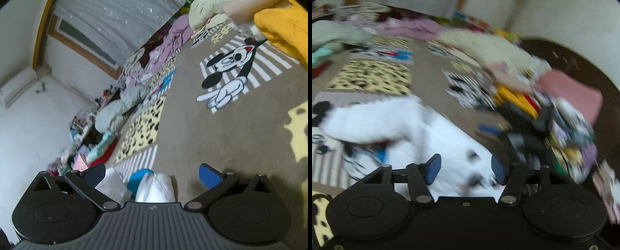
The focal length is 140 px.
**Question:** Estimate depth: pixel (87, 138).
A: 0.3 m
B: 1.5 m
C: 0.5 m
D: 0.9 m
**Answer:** B

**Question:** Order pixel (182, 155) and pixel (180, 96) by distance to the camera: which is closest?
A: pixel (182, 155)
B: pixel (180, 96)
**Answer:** A

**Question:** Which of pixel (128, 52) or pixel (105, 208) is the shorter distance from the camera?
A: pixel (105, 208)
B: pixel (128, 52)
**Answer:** A

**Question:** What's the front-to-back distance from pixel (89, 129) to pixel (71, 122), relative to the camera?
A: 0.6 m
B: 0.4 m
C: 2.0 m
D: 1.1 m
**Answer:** B

